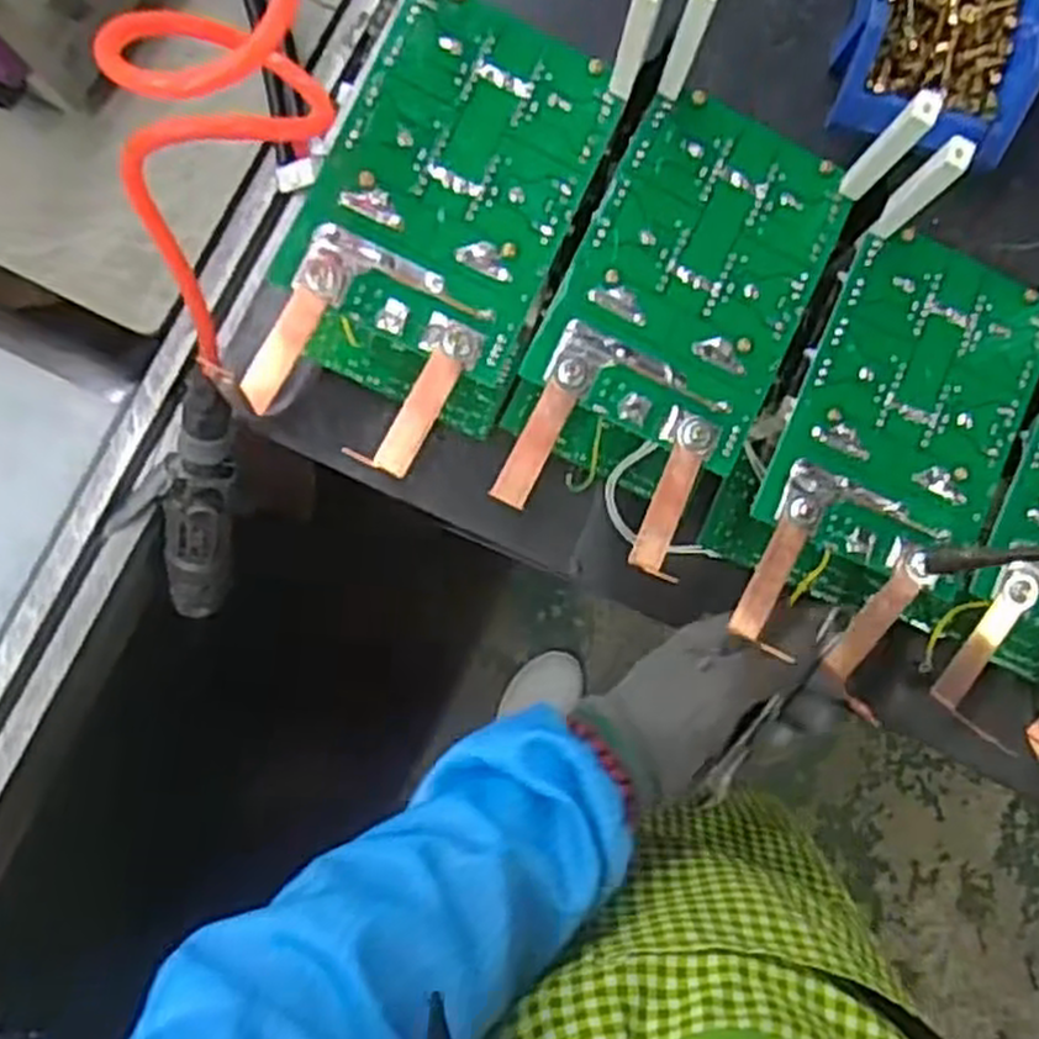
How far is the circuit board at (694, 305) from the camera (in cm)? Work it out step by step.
Edge pixels: (716, 100), (519, 508)
Actual size ~ 21.8 cm
Size in pixels = sqrt((716 - 519)**2 + (508 - 100)**2) = 453 px
Focal length ~ 950 px
Depth = focal length * actual size / size in pixels = 950 * 21.8 / 453 = 45.7 cm
